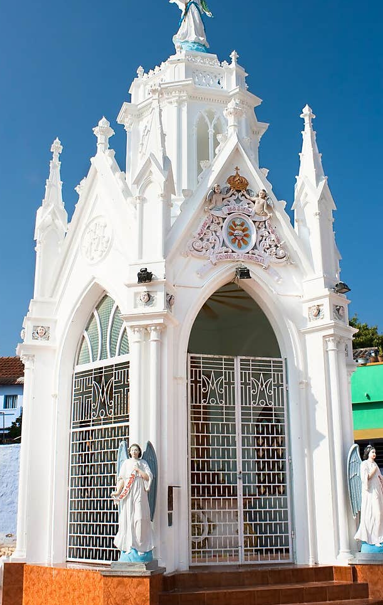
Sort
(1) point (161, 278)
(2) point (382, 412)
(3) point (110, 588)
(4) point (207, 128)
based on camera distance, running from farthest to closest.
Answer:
(2) point (382, 412), (4) point (207, 128), (1) point (161, 278), (3) point (110, 588)

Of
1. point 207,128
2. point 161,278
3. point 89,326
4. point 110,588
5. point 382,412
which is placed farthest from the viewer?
point 382,412

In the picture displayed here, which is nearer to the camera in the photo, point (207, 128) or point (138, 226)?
point (138, 226)

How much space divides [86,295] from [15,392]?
22.9 meters

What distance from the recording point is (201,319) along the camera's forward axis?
15.1m

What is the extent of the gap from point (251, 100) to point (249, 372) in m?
6.94

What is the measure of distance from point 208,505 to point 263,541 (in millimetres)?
1981

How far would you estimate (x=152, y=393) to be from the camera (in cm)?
965

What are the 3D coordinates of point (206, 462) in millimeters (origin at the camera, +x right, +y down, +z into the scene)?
(228, 2466, 10642)

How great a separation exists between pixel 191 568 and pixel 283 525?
5.77ft

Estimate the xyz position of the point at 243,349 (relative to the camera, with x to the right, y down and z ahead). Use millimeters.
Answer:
(1092, 996, 14555)

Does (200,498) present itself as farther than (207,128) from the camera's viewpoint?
No

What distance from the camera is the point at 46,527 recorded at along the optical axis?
11.5 meters

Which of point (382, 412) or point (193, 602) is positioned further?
point (382, 412)

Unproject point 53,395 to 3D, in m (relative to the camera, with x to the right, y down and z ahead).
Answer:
(-2.37, 1.59, 11.94)

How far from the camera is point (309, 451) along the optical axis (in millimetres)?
10505

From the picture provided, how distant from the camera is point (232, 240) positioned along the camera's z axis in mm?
11224

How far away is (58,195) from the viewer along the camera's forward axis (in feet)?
44.4

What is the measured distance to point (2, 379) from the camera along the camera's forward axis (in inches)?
1306

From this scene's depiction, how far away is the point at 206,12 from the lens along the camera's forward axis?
51.7 ft

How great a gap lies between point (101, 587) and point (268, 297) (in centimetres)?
499

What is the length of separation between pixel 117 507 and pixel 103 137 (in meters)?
6.38

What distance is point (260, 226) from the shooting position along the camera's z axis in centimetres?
1147
